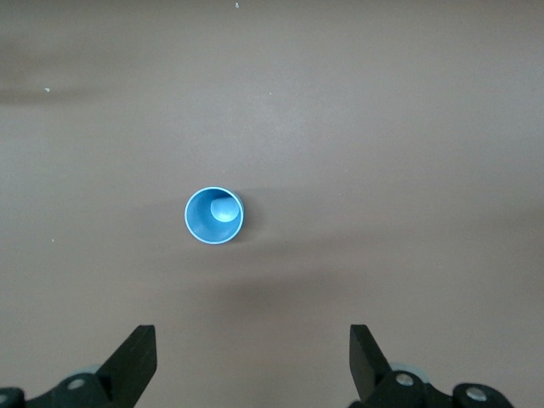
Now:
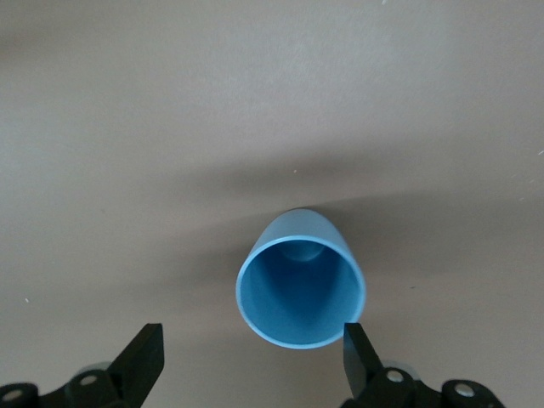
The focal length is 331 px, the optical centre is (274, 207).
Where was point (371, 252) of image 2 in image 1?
[264, 220]
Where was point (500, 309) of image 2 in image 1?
[336, 258]
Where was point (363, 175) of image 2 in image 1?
[259, 176]
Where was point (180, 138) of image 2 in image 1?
[163, 150]
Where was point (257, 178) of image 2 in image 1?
[203, 174]
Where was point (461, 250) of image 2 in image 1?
[313, 221]
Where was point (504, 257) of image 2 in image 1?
[335, 226]
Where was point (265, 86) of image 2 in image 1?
[211, 126]
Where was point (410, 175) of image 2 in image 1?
[284, 178]
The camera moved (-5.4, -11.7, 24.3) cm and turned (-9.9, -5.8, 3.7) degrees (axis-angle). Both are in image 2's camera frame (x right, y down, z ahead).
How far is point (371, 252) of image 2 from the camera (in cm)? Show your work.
Match in image 1: (264, 220)
Lens distortion: small
With the camera's turn undone = (264, 220) rotated by (9.9, 5.8, -3.7) degrees = (297, 162)
Parallax in y = 162 − 252 = -90 px
Pixels from centre = 162 − 207 = -45 px
Depth = (focal length × move down − pixels from centre × move ahead) / parallax = (331 × (-11.7) − (-45) × 24.3) / (-90) = (-3872.7 − (-1093.5)) / (-90) = -2779.2 / (-90) = 30.9 cm
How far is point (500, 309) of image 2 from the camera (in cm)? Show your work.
Match in image 1: (336, 258)
Lens distortion: small
With the camera's turn undone = (336, 258) rotated by (9.9, 5.8, -3.7) degrees = (372, 196)
Parallax in x = 372 − 500 = -128 px
Pixels from centre = 372 − 274 = 98 px
Depth = (focal length × move right − pixels from centre × move ahead) / parallax = (331 × (-5.4) − 98 × 24.3) / (-128) = (-1787.4 − 2381.4) / (-128) = -4168.8 / (-128) = 32.6 cm
